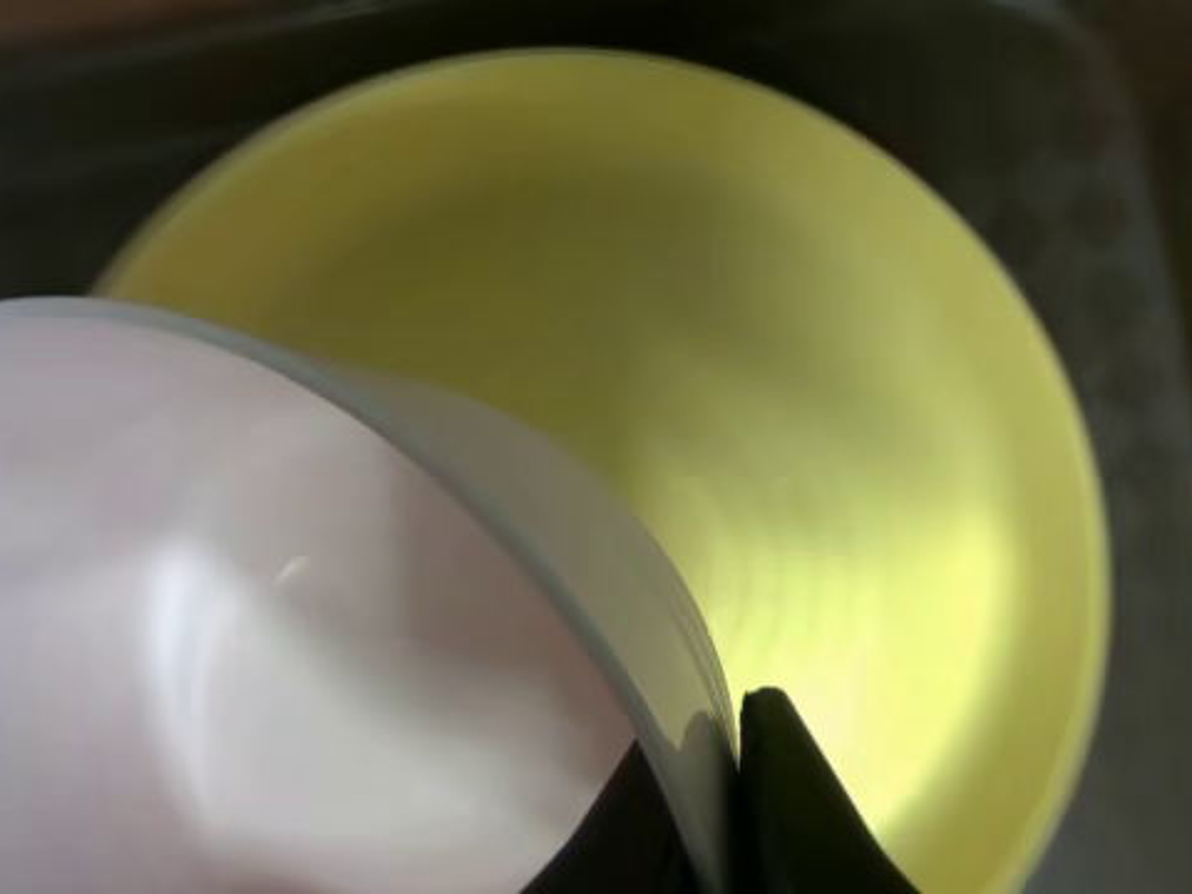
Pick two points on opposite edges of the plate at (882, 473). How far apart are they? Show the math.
Real span ≈ 16.8 cm
Edge pixels: (326, 100), (1101, 665)
Apparent span = sqrt((1101 - 326)^2 + (665 - 100)^2) = 959 px
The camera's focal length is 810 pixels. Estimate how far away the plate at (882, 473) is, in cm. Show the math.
Depth = focal length * real span / apparent span = 810 * 16.8 / 959 = 14.2 cm
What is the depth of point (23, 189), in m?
0.147
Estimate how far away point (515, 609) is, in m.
0.127
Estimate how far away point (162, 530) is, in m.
0.121
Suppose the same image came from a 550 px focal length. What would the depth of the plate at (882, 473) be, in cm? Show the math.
Depth = focal length * real span / apparent span = 550 * 16.8 / 959 = 9.6 cm
